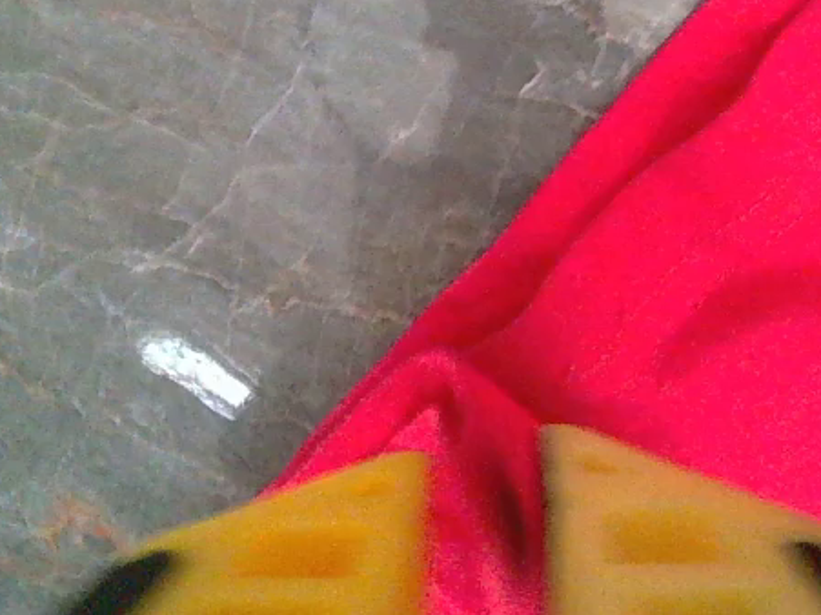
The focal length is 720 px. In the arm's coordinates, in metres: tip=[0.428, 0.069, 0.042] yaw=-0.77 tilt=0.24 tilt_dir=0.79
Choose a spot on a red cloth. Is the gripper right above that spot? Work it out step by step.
Red cloth: pixel (783, 281)
Going straight down, the gripper lands at: (483, 425)
Offset right in the picture ~ 0.046 m
Offset up in the picture ~ 0.017 m
Picture right, in the arm's axes = (cos(yaw), sin(yaw)) = (cos(-0.77), sin(-0.77)) = (0.718, -0.696)
Picture up, in the arm's axes = (-sin(yaw), cos(yaw)) = (0.696, 0.718)
Move = offset right * picture right + offset up * picture up = 0.046 * (0.718, -0.696) + 0.017 * (0.696, 0.718) = (0.045, -0.020) m
New position = tip + move = (0.428, 0.069) + (0.045, -0.020) = (0.473, 0.049) m
Distance to move = sqrt(0.045**2 + (-0.020)**2) = 0.049 m
Lined up (within 0.02 m)? 0.049 >= 0.02, so no
